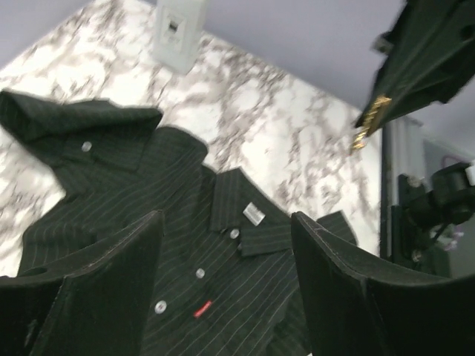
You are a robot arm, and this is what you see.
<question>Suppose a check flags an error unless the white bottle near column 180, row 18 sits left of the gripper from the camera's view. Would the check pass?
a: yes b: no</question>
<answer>a</answer>
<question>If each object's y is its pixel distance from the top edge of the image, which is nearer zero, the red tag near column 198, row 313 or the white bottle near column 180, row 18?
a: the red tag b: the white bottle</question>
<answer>b</answer>
